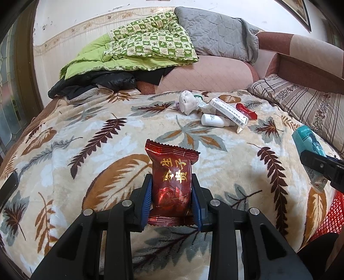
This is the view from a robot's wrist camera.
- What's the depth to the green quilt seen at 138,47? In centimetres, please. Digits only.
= 47.9
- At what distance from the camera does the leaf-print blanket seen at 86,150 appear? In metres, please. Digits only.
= 0.236
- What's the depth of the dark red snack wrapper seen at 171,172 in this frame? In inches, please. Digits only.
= 3.9
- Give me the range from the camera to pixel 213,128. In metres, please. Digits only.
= 0.322
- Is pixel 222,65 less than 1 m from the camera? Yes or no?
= Yes.
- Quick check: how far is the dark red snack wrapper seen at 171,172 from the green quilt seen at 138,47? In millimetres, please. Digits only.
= 618
